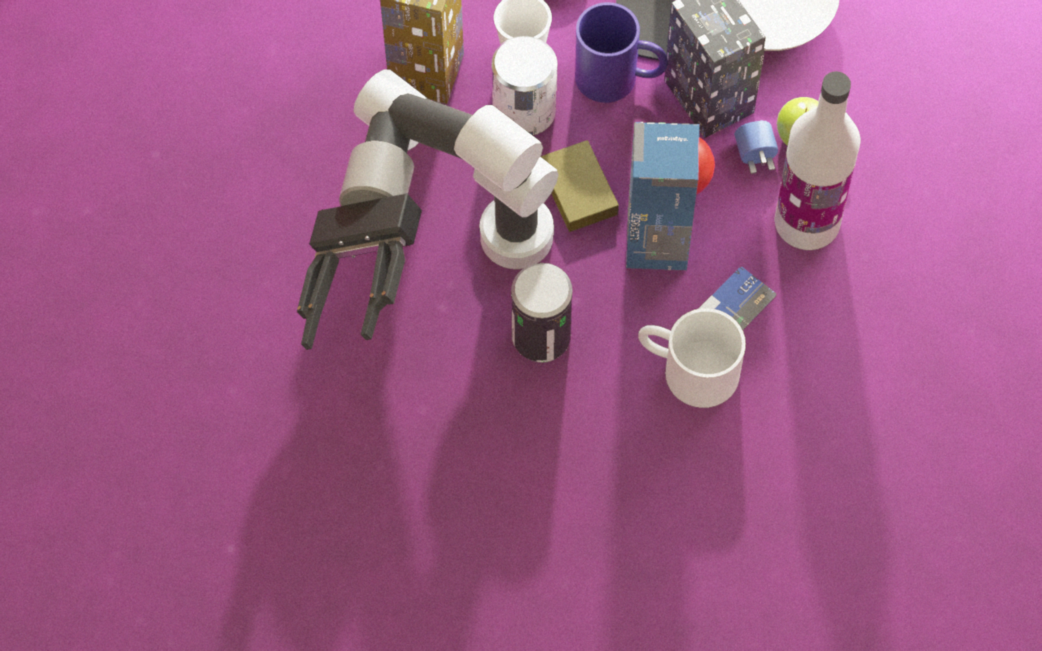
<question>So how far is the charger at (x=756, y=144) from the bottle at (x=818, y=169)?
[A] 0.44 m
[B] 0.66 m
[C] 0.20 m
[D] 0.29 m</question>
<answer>C</answer>
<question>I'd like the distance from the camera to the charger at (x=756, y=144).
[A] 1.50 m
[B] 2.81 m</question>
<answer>B</answer>
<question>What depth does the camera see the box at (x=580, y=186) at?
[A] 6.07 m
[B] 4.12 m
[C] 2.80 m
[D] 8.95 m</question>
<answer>C</answer>
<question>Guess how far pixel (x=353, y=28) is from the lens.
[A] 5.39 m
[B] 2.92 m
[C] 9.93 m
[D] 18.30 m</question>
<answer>B</answer>
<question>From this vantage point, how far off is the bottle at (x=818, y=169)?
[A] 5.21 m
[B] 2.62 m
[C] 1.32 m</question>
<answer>B</answer>
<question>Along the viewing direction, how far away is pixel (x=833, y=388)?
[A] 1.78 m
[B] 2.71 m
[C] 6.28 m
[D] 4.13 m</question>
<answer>B</answer>
